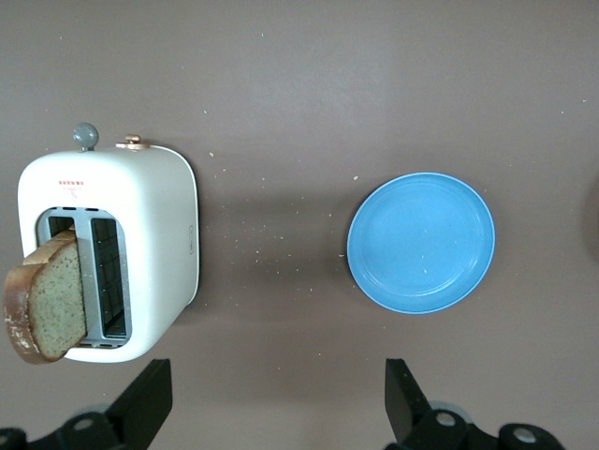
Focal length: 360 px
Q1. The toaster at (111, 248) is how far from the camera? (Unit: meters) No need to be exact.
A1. Around 0.39 m

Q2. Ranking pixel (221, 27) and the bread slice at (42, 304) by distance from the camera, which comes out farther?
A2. Pixel (221, 27)

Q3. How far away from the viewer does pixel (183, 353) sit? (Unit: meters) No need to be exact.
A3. Around 0.56 m

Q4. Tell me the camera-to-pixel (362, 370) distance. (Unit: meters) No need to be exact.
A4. Around 0.56 m

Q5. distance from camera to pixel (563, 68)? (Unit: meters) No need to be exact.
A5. Around 0.45 m

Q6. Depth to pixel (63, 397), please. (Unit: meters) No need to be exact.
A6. Around 0.59 m

